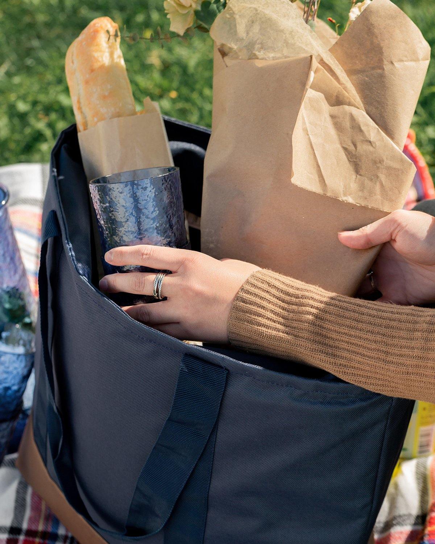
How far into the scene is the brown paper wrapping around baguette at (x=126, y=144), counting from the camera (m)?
0.775 m.
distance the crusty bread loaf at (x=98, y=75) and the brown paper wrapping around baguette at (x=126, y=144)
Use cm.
Approximately 7.3 cm.
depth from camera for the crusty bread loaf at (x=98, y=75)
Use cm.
It's roughly 77.9 cm from the lens.
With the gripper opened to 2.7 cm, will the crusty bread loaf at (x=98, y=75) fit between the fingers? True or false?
False
